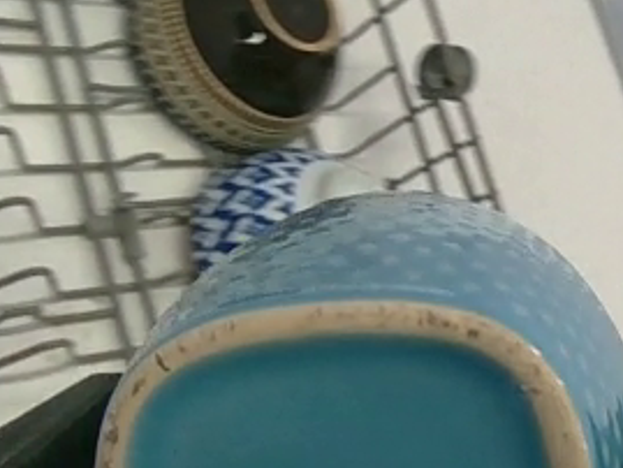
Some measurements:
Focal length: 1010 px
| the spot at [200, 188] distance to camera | 50.3 centimeters. |
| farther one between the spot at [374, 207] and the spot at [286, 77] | The spot at [286, 77]. |
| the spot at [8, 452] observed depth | 11.1 centimeters. |
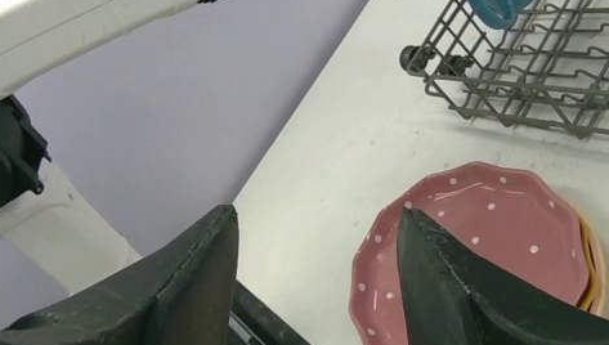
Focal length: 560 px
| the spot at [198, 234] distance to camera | 11.9 centimeters. |
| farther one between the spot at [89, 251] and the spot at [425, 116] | The spot at [425, 116]. |
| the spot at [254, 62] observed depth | 88.3 centimeters. |
